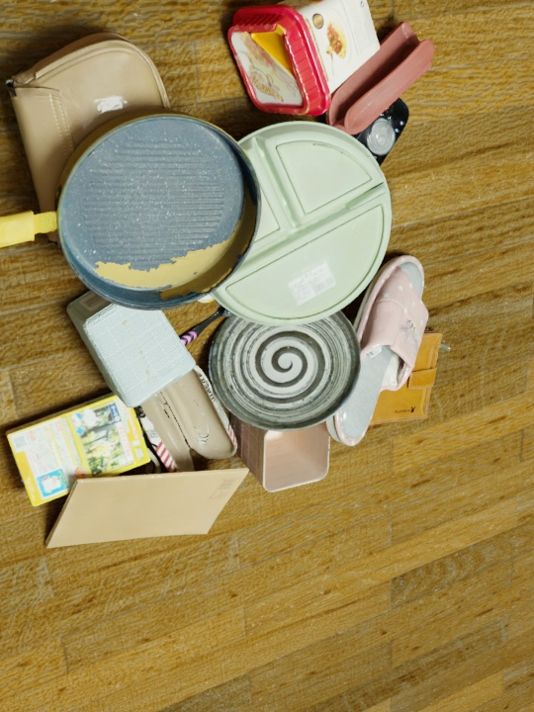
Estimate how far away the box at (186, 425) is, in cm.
106.6
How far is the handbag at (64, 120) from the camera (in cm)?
89.2
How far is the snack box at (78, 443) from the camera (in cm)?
101.5
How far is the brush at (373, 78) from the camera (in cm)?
102.7
